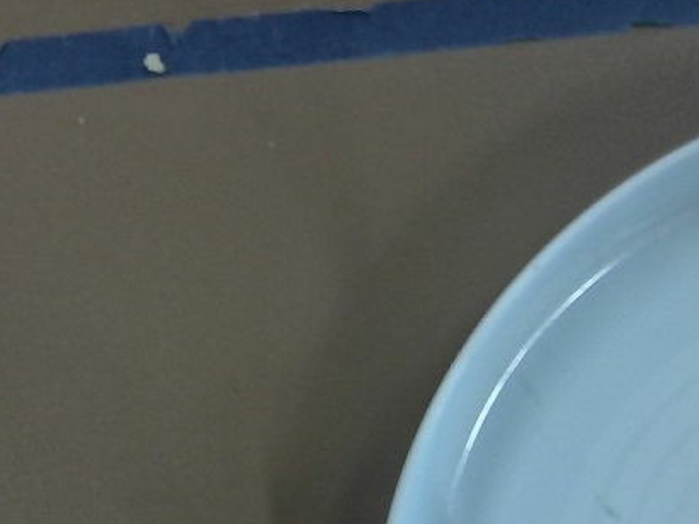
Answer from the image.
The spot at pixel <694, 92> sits 6.0 inches from the camera.
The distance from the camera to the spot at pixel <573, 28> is 5.9 inches.
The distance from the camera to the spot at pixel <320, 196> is 5.8 inches.
